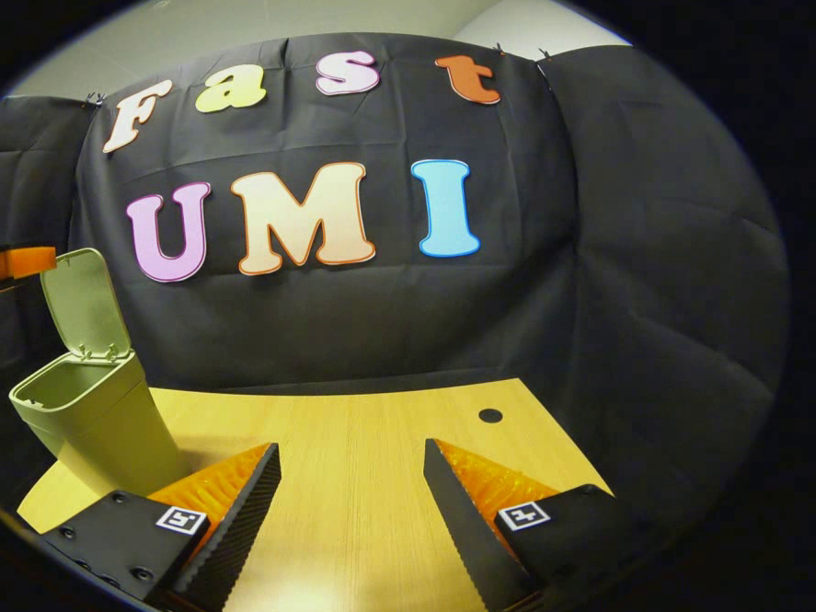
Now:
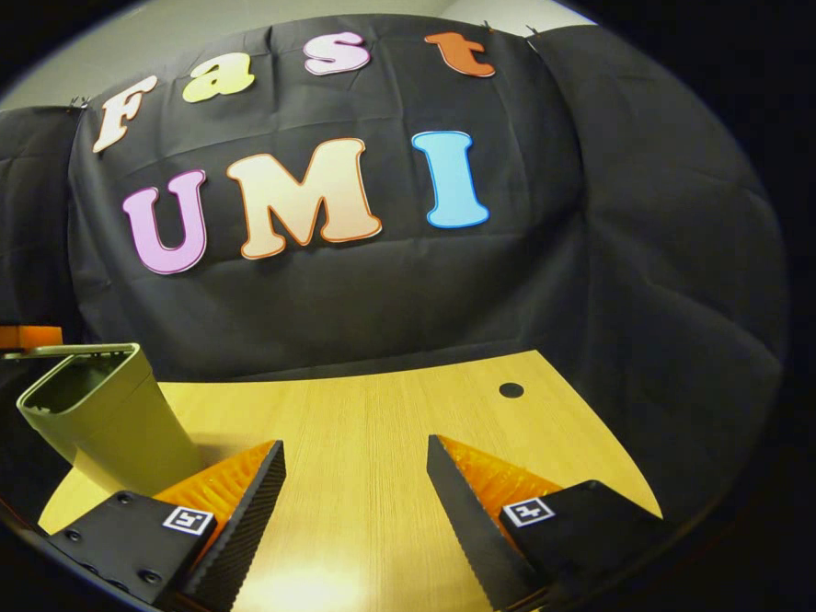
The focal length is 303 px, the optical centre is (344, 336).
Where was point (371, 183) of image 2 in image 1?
[368, 209]
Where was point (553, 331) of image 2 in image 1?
[536, 361]
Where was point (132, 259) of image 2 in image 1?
[131, 264]
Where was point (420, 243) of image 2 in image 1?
[412, 270]
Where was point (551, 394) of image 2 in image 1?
[530, 421]
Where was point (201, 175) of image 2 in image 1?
[206, 188]
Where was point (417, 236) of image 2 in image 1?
[408, 263]
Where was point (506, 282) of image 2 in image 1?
[493, 310]
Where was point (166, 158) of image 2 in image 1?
[173, 167]
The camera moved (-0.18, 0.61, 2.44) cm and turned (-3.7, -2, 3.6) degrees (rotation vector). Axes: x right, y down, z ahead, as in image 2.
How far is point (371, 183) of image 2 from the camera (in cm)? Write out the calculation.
In image 1: (368, 209)
Lens distortion: too large to triangulate
Depth ≈ 60.6 cm
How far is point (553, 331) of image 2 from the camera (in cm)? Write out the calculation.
In image 1: (536, 361)
Lens distortion: too large to triangulate
Depth ≈ 77.2 cm
